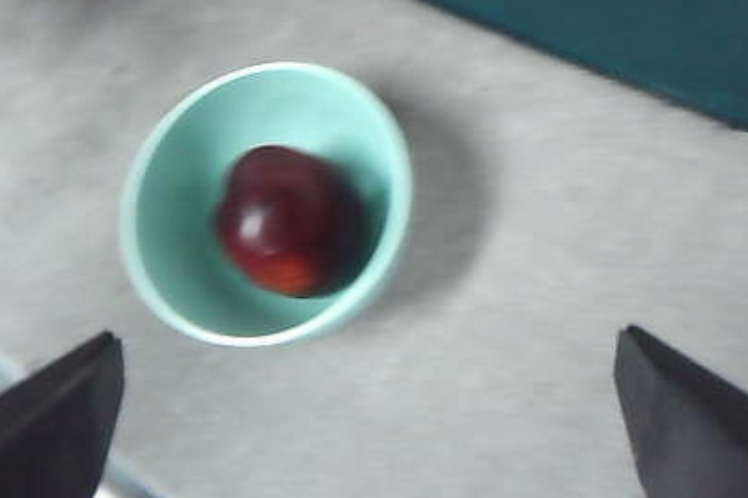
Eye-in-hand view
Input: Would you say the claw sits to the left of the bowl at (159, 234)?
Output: No.
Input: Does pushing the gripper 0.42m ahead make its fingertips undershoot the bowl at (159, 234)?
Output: No.
